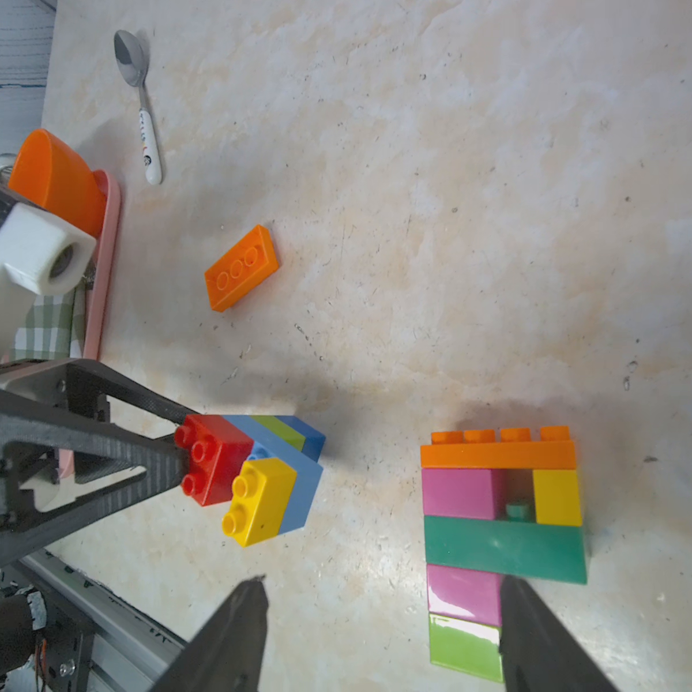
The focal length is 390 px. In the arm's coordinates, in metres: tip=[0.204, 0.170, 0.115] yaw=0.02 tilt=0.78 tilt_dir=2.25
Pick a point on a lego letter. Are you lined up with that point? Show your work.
Lego letter: pixel (502, 542)
Where the gripper would land if lowered vertically: (478, 524)
Error right in the picture ≈ 0.009 m
Error up in the picture ≈ -0.005 m
Picture right, in the arm's axes = (cos(yaw), sin(yaw)) = (cos(0.02), sin(0.02)) = (1.000, 0.020)
Picture up, in the arm's axes = (-sin(yaw), cos(yaw)) = (-0.020, 1.000)
Move = error right × picture right + error up × picture up = 0.009 × (1.000, 0.020) + (-0.005) × (-0.020, 1.000) = (0.009, -0.005) m
New position = tip + move = (0.204, 0.170) + (0.009, -0.005) = (0.213, 0.165) m
Distance to move = √(0.009² + (-0.005)²) = 0.010 m
Lined up (within 0.02 m)? 0.010 < 0.02, so yes
